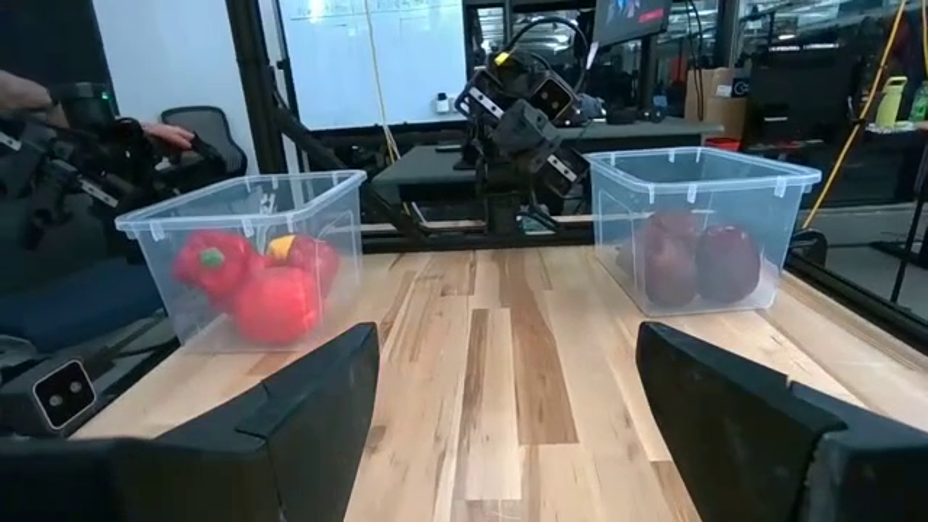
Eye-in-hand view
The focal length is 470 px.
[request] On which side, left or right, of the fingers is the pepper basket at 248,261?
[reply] left
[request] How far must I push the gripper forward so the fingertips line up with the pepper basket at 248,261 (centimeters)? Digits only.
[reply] 33
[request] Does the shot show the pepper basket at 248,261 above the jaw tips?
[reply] yes
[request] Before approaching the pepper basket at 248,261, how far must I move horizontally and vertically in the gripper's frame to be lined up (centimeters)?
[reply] 23 to the left / 10 down
